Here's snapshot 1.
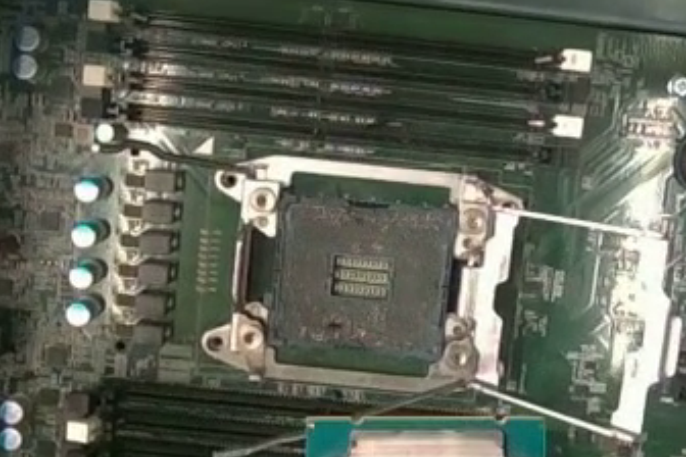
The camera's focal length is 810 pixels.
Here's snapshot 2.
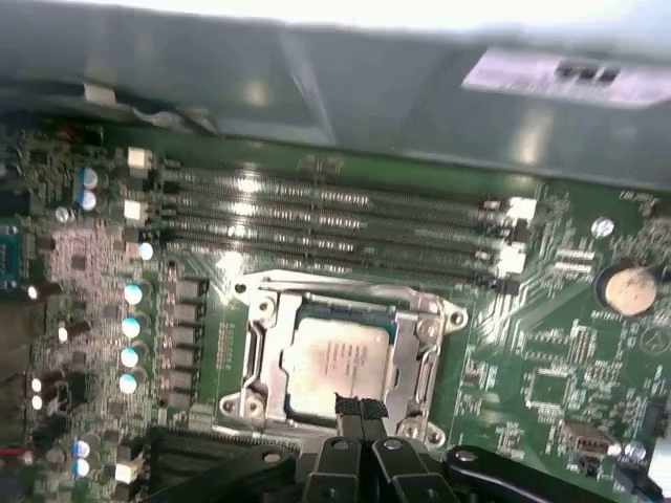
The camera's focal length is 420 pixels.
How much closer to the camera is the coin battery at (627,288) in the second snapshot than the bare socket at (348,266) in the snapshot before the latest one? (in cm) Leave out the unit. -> 10.4
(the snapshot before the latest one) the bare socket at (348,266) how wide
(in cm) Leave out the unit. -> 8.7
